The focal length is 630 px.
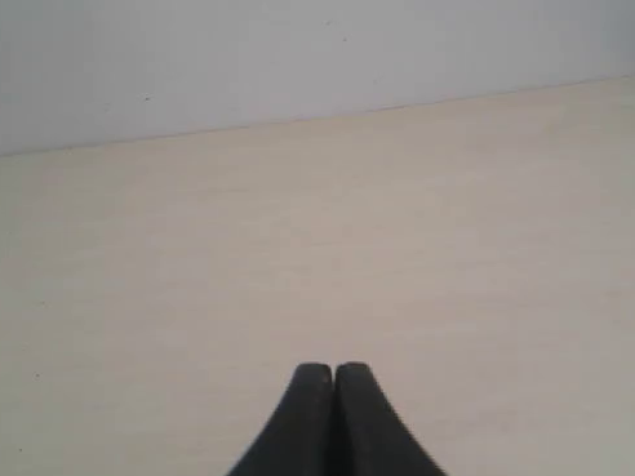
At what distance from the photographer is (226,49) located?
2.062ft

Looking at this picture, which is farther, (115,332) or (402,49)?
(402,49)

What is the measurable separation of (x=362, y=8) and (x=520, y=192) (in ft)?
0.798

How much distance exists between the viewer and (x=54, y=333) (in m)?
0.418

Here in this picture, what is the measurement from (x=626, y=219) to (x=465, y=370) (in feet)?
0.650

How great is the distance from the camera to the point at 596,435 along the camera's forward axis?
1.036 feet

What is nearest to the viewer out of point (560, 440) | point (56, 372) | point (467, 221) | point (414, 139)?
point (560, 440)

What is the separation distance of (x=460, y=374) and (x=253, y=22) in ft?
1.342

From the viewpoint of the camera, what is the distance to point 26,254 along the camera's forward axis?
502 mm

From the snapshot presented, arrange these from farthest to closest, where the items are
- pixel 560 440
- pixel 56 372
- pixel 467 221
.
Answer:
pixel 467 221 → pixel 56 372 → pixel 560 440

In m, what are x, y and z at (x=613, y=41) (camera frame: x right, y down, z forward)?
(0.305, -0.202, 0.653)

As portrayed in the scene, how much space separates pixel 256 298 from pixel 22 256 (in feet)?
0.660

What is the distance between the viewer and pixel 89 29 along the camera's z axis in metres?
0.610

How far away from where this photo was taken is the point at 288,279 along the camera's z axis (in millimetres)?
444

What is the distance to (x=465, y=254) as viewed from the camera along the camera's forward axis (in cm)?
44.7

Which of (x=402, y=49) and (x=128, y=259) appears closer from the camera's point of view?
(x=128, y=259)

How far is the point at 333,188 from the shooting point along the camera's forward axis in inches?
21.44

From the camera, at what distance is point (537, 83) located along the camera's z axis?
0.674 meters

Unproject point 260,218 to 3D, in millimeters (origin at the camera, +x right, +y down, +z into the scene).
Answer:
(-47, -16, 516)

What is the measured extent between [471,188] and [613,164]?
12.2cm

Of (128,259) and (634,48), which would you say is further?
(634,48)

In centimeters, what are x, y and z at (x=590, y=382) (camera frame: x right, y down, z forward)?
(14.7, 7.8, 34.3)

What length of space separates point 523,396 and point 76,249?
0.347 m
